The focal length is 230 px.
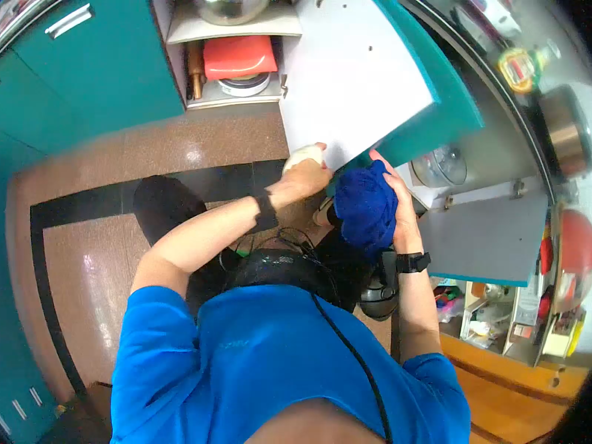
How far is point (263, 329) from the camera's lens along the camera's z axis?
23.5 centimetres

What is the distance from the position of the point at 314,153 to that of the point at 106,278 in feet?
3.49

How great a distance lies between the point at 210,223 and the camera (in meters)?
0.28

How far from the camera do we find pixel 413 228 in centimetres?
36.5

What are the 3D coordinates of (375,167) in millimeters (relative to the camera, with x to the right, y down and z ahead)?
(138, -92, 368)

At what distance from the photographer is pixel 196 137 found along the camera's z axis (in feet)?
2.97

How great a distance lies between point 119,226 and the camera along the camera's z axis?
78.3 centimetres

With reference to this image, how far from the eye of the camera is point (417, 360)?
23.6cm

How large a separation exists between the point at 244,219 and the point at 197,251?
80 mm

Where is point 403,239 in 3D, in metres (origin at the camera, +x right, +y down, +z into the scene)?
(0.195, 0.032, 0.379)

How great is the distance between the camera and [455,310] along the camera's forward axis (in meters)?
1.03

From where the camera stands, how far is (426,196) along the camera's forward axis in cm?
106.4

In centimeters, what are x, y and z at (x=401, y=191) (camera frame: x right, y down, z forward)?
(17.5, -4.9, 34.5)

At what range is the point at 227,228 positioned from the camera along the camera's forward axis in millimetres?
300
